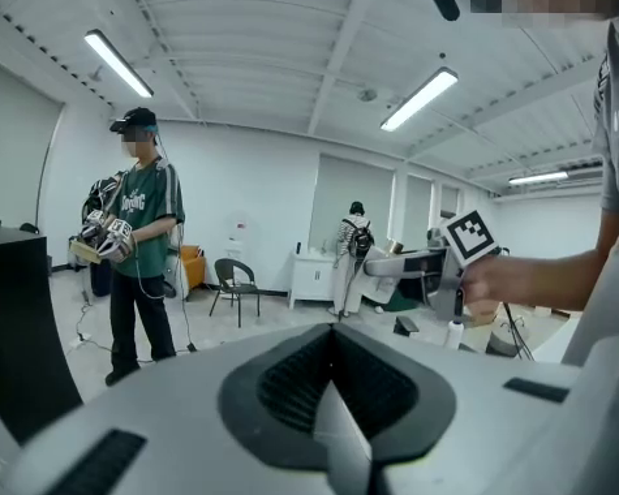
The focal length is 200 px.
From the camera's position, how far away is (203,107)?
2503mm

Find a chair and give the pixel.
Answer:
(236, 285)

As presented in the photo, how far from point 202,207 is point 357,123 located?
2.723m

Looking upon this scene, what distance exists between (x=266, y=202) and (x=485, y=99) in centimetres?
325.9

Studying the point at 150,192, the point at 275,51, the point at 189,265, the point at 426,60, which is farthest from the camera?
the point at 189,265

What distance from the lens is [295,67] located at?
1.535 m

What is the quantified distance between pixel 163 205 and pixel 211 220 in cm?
218.1

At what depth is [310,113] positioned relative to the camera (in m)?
2.505

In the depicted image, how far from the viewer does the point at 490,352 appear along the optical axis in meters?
1.471

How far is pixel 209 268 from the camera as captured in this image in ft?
9.829

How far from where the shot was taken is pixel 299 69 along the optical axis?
5.095ft

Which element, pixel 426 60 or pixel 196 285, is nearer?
pixel 426 60

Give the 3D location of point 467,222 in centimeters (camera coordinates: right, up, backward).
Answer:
(20.6, 3.0, -21.0)

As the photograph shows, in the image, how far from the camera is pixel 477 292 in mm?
218

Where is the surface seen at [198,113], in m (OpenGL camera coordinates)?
(-1.788, 2.041, -2.501)

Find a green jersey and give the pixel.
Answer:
[142, 249]

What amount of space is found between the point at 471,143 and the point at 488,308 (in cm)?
262.0

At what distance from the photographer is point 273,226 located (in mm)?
3070

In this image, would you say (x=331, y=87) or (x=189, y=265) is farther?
(x=189, y=265)
